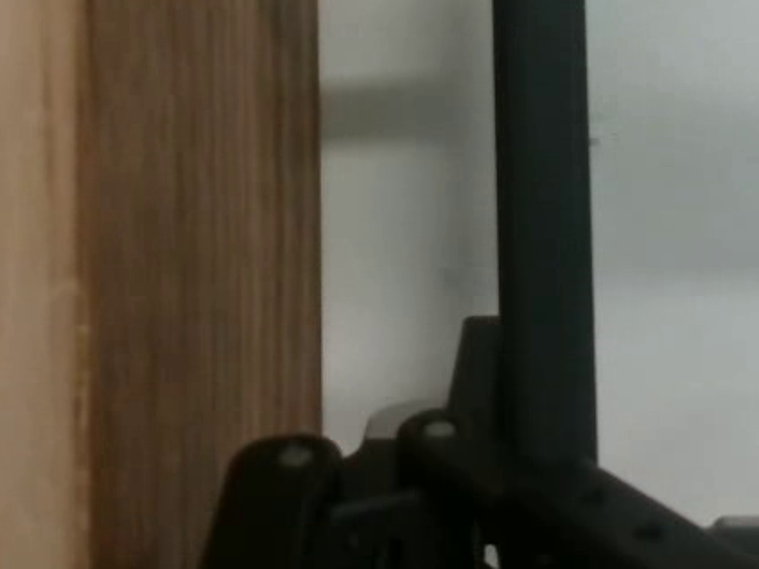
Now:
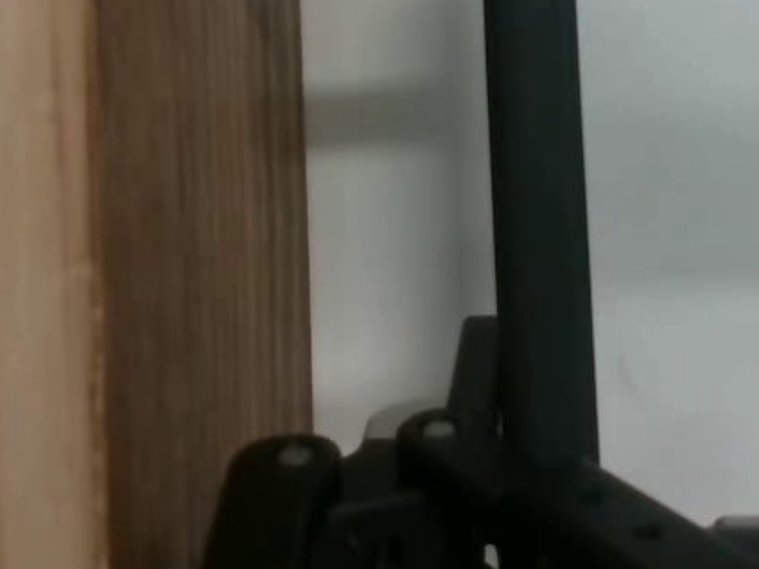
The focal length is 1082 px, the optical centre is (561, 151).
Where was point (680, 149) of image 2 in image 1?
out of view
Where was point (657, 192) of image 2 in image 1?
out of view
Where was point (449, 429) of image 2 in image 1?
on the gripper
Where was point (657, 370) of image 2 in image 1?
out of view
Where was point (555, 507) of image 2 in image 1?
on the gripper
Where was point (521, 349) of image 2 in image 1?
moved
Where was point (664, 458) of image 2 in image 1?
out of view
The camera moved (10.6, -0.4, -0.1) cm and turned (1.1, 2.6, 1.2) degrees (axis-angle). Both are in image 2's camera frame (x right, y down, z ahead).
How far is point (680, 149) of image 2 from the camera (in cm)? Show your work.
Match in image 1: out of view, so can't triangulate
Depth by eye ≈ 25.0 cm
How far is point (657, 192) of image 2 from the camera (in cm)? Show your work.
Match in image 1: out of view, so can't triangulate
Depth by eye ≈ 24.9 cm
